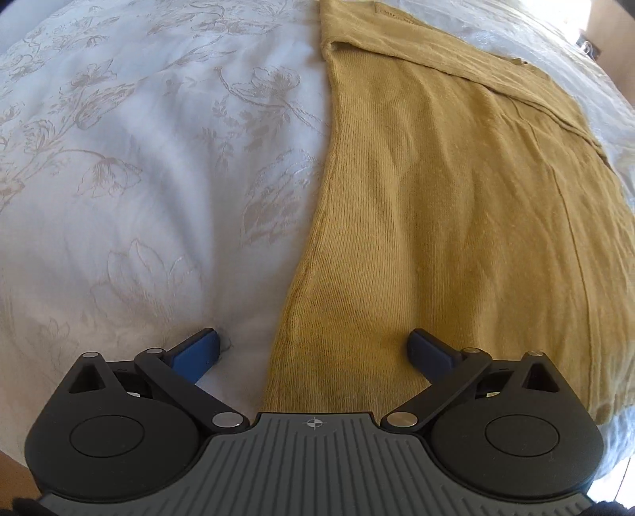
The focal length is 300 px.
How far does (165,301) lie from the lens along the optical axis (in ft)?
0.403

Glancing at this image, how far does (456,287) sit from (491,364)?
6.2 cm

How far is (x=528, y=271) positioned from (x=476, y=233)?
0.143 feet

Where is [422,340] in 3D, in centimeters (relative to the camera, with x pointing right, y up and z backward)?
(4.4, -3.1, -11.3)

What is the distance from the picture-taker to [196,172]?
146mm

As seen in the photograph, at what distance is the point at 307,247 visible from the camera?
0.138 m

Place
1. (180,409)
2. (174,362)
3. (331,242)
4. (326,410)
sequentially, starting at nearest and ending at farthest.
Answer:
(180,409)
(174,362)
(326,410)
(331,242)

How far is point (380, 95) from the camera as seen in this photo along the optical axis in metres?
0.192

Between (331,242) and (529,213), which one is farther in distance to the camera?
(529,213)

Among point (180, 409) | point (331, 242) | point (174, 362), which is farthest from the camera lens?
point (331, 242)

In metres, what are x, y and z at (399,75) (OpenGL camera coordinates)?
(0.073, 0.164, -0.208)

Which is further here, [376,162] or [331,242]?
[376,162]

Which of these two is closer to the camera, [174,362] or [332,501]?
[332,501]

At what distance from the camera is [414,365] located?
0.122m

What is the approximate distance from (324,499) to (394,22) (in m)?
0.414

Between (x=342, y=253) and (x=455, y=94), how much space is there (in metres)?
0.199

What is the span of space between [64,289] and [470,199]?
0.763 ft

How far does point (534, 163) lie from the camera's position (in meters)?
0.183

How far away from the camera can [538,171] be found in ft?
0.588

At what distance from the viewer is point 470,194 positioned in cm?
16.1

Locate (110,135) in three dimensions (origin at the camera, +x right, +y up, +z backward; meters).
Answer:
(-0.138, 0.088, -0.150)

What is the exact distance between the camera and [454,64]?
0.231 m

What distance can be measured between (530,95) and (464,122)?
171 millimetres
